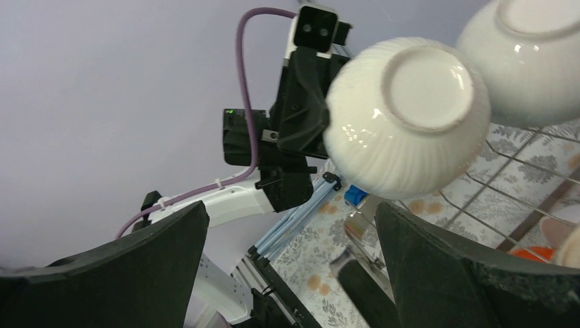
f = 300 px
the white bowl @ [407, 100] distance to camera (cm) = 18.1
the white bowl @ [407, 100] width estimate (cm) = 10.4
